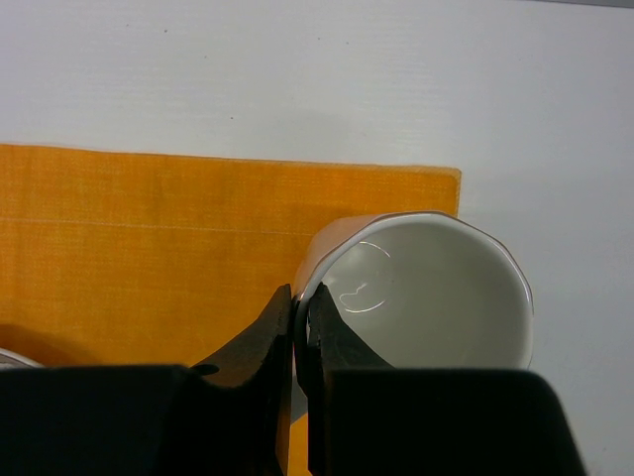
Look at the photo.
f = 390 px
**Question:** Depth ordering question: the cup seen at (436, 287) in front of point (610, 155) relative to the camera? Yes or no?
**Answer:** yes

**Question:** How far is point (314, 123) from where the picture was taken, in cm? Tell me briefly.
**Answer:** The range from the camera to point (314, 123) is 25 cm.

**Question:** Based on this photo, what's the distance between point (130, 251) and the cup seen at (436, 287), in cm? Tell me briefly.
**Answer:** Measured point to point, point (130, 251) and the cup seen at (436, 287) are 19 cm apart.

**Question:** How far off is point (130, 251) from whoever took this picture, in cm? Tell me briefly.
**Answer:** Point (130, 251) sits 25 cm from the camera.

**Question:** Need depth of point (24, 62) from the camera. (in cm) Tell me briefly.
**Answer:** From the viewpoint of this photo, point (24, 62) is 24 cm away.

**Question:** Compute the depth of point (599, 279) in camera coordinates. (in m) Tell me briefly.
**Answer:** The camera is separated from point (599, 279) by 0.27 m.

